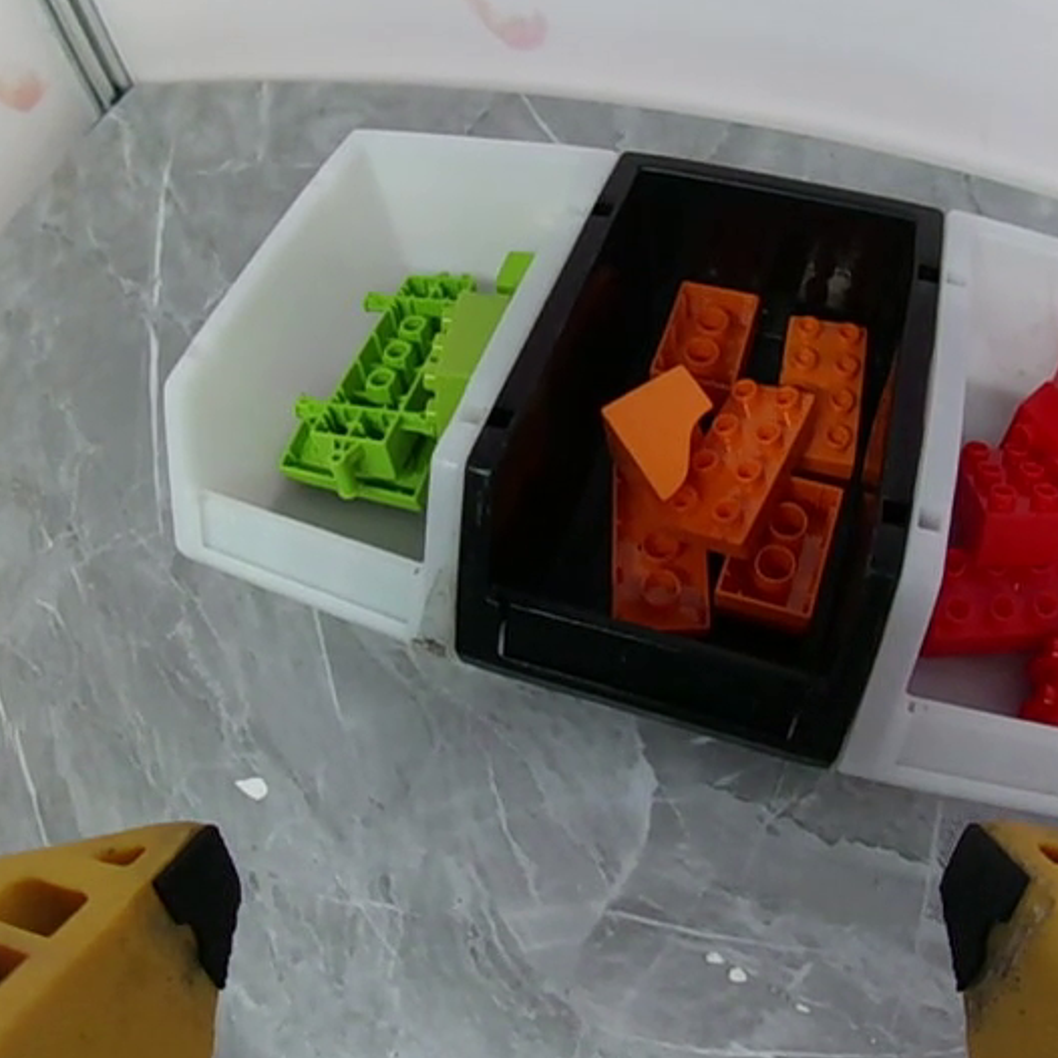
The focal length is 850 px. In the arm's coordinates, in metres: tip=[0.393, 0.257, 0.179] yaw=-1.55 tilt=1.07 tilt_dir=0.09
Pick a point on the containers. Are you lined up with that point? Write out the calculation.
Containers: pixel (662, 678)
Going straight down, the gripper lands at: (657, 929)
Gap right in the image: about 0.004 m
Gap up in the image: about 0.071 m
Image right, in the arm's axes = (cos(yaw), sin(yaw)) = (cos(-1.55), sin(-1.55)) = (0.021, -1.000)
Image up, in the arm's axes = (-sin(yaw), cos(yaw)) = (1.000, 0.021)
Move = gap right * image right + gap up * image up = 0.004 * (0.021, -1.000) + 0.071 * (1.000, 0.021) = (0.071, -0.003) m
New position = tip + move = (0.393, 0.257) + (0.071, -0.003) = (0.464, 0.254) m
Length of the move = sqrt(0.071^2 + (-0.003)^2) = 0.071 m
Lined up (within 0.02 m)? 0.071 >= 0.02, so no
